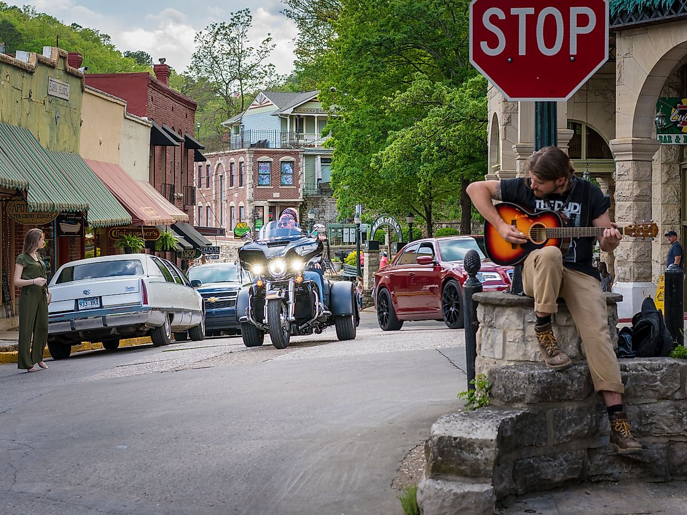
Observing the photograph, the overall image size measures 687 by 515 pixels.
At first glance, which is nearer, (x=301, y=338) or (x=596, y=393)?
(x=596, y=393)

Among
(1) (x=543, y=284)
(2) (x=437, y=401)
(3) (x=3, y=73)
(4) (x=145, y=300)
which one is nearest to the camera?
(1) (x=543, y=284)

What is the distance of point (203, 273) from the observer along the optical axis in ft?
81.5

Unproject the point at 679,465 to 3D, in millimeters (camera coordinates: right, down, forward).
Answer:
(2079, 1286, 6215)

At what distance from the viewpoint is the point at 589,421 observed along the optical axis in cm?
609

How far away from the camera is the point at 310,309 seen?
15.3m

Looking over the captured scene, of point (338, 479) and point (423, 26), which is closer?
point (338, 479)

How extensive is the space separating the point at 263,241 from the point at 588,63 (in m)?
9.40

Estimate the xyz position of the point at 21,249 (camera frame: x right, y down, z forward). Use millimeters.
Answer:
(-7444, -179, 23074)

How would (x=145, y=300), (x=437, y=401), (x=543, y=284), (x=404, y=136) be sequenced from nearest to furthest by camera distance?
1. (x=543, y=284)
2. (x=437, y=401)
3. (x=145, y=300)
4. (x=404, y=136)

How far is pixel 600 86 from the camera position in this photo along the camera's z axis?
24.1m

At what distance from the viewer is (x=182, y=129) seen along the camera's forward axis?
48291mm

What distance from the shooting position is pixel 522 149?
1835 centimetres

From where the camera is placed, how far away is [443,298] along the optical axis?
18.0 meters

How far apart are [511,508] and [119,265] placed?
41.4ft

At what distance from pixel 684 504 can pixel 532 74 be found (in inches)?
111

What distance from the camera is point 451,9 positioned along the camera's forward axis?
107 feet

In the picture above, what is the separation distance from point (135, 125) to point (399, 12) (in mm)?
10357

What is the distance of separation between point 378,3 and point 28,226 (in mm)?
15179

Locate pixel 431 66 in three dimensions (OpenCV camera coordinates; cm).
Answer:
(310, -673, 3535)

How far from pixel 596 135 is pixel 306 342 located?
43.3 ft

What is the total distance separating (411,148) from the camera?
31166 mm

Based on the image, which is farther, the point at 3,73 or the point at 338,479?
the point at 3,73
